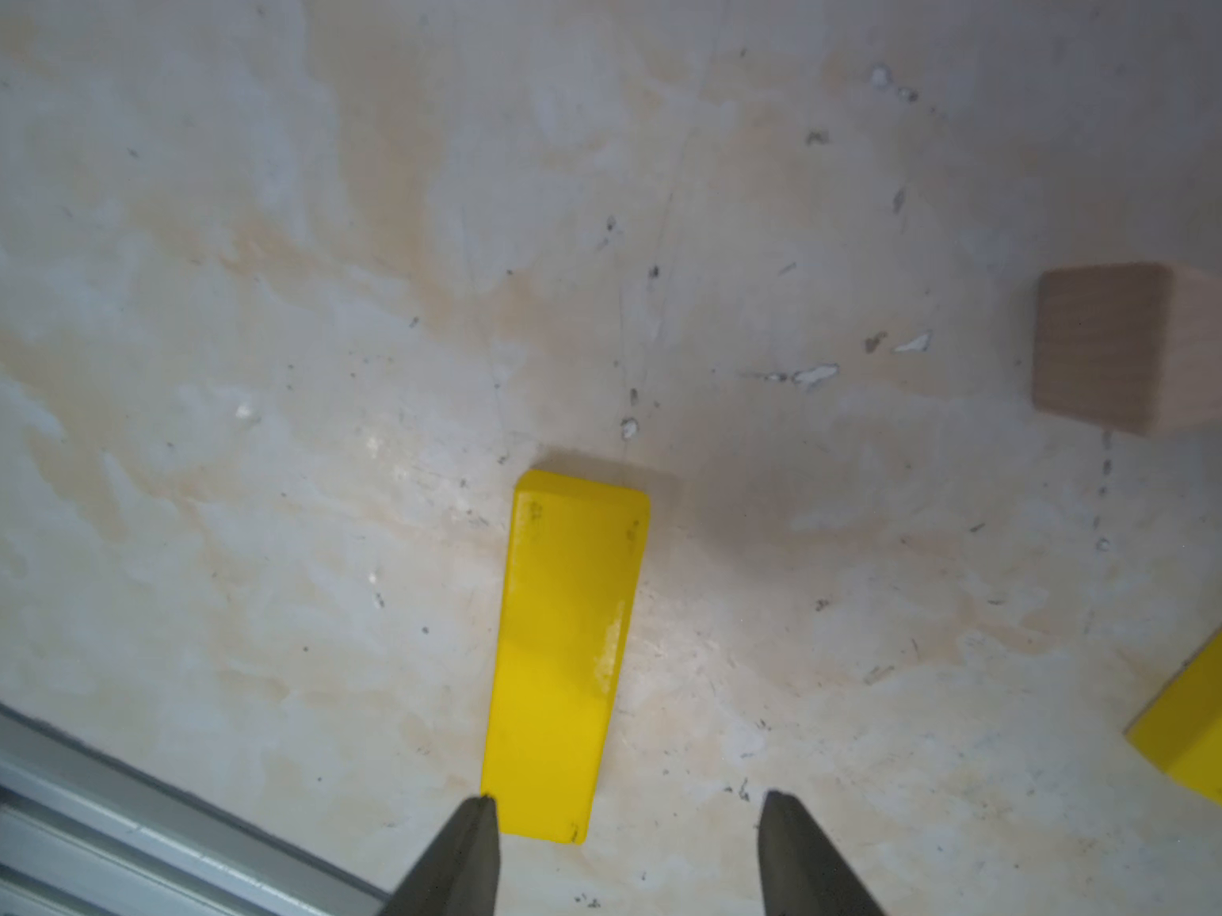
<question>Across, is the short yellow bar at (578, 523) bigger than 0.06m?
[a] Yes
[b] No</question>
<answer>[b] No</answer>
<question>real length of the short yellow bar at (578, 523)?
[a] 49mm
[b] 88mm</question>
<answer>[b] 88mm</answer>
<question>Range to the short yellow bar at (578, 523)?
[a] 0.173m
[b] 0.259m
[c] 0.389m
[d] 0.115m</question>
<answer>[d] 0.115m</answer>
